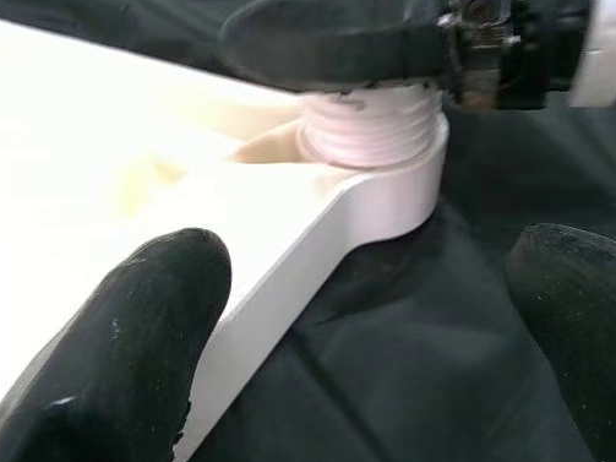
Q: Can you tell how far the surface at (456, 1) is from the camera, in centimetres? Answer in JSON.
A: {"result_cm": 10.6}
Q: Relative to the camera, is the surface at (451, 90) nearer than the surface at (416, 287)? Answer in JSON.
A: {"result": true}
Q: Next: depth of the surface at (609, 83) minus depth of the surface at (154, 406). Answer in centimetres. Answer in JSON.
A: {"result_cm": 4.8}
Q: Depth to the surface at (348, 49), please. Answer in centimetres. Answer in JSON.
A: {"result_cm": 11.6}
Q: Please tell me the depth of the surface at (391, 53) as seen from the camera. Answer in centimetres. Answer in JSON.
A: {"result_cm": 11.4}
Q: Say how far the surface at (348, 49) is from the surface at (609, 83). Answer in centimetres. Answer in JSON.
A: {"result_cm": 6.3}
